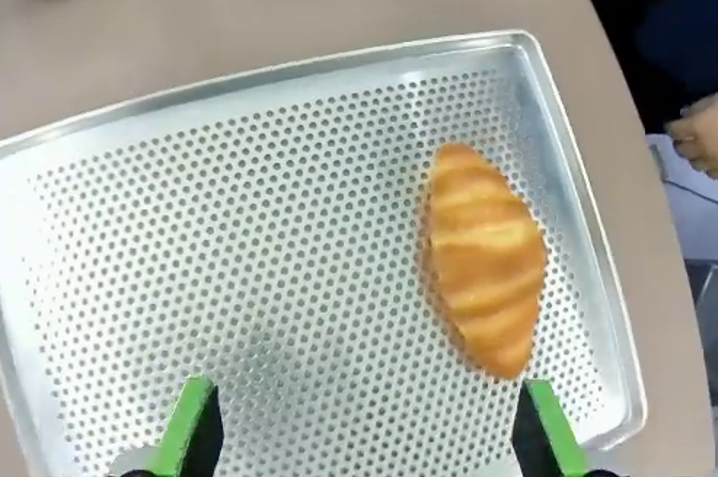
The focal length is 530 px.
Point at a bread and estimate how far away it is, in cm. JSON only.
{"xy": [487, 243], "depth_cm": 28.7}
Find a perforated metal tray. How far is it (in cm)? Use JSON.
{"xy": [222, 226], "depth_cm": 30.7}
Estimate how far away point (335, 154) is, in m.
0.327
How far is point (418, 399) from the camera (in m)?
0.317
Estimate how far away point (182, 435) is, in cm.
10.9
